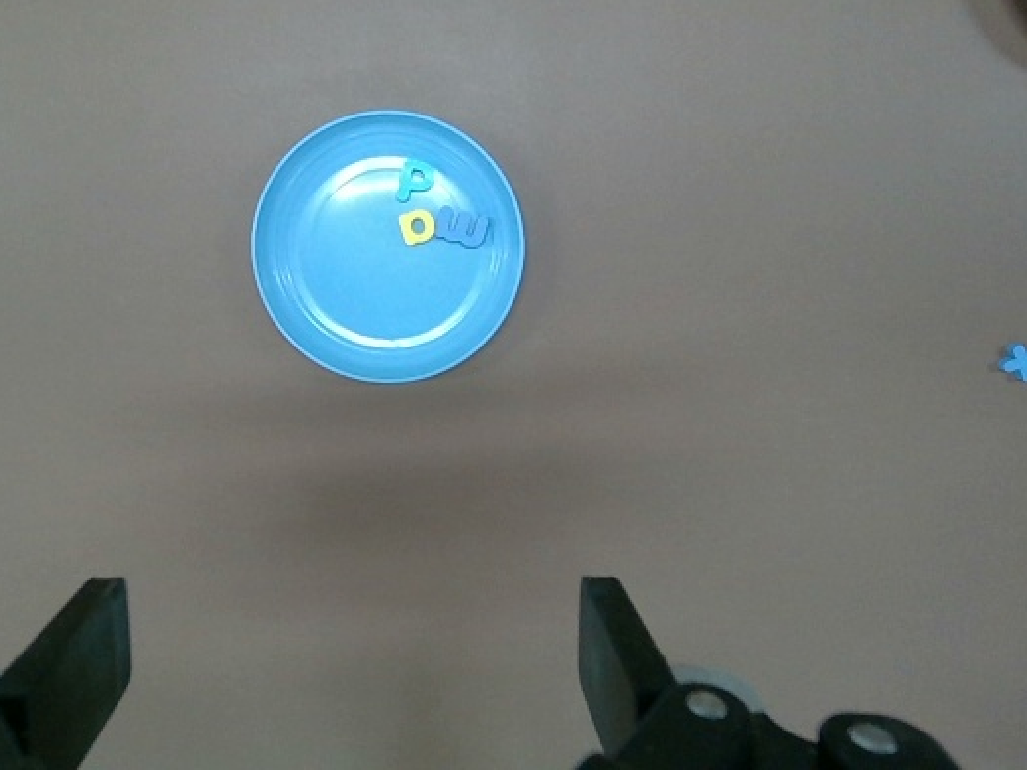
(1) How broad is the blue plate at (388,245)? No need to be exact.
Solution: approximately 20cm
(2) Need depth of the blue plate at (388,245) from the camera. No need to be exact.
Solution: approximately 57cm
